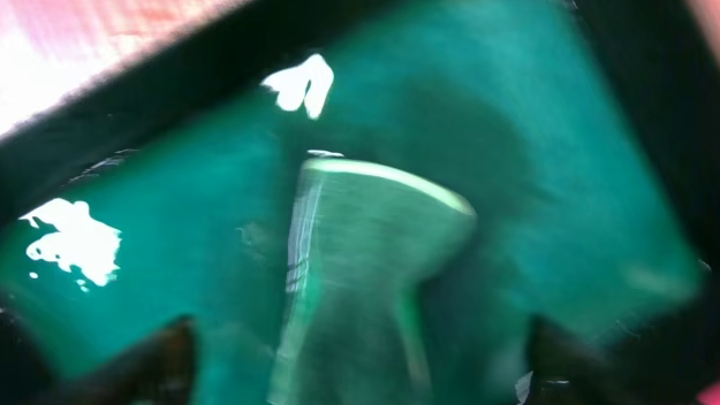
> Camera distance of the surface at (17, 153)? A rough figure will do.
134 millimeters
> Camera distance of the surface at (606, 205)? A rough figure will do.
159 millimeters
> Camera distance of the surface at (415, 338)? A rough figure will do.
155 millimeters
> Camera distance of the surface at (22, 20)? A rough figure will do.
143 millimeters
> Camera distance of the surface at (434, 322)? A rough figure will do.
156 millimeters
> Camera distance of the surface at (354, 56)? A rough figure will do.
151 millimeters
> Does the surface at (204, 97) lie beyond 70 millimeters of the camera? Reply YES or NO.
YES
